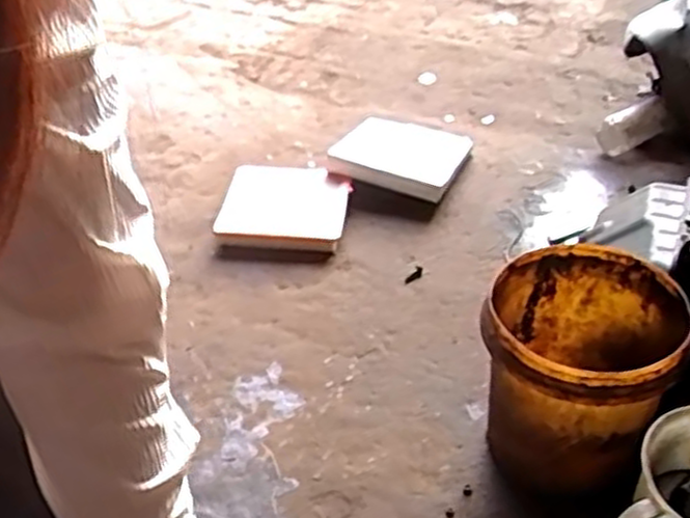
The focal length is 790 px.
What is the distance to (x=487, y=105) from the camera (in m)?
2.190

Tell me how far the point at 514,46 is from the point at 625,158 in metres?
0.759

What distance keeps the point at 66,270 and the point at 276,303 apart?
3.628 feet

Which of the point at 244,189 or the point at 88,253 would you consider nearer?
the point at 88,253

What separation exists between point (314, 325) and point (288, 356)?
0.092 meters

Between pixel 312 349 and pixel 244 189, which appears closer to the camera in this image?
pixel 312 349

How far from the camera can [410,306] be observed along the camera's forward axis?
56.64 inches

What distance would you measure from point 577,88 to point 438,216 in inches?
35.54

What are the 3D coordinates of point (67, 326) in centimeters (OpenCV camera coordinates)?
(-11.6, 2.9, 34.4)

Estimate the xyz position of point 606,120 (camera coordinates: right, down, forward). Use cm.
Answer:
(65.1, -34.1, 194.7)

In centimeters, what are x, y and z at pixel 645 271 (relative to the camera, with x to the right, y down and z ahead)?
(41.7, 1.7, 106.2)

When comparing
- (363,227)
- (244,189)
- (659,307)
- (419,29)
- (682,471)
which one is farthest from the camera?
(419,29)

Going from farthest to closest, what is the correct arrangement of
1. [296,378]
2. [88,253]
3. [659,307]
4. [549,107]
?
[549,107]
[296,378]
[659,307]
[88,253]

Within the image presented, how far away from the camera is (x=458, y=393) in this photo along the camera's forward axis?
4.048ft

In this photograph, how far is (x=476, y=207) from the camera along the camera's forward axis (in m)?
1.680

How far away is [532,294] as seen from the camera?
115.8 cm

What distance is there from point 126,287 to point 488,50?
2296mm

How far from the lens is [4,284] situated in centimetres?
34.1

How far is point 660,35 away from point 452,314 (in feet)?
3.263

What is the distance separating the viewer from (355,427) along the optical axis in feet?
3.966

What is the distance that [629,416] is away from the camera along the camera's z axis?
94.8cm

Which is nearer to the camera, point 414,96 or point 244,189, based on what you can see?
point 244,189

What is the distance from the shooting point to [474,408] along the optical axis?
3.969 ft
